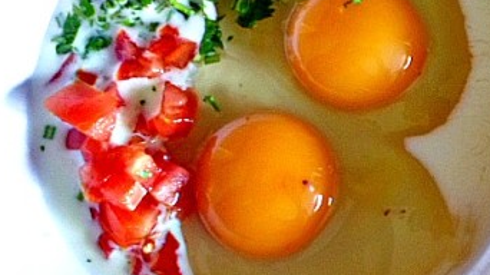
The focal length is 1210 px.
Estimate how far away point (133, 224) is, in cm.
33.7
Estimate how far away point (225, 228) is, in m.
0.343
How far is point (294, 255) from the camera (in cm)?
35.2
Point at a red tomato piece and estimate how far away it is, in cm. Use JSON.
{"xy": [86, 108], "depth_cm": 33.6}
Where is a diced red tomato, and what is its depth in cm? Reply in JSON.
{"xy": [152, 53], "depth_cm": 34.8}
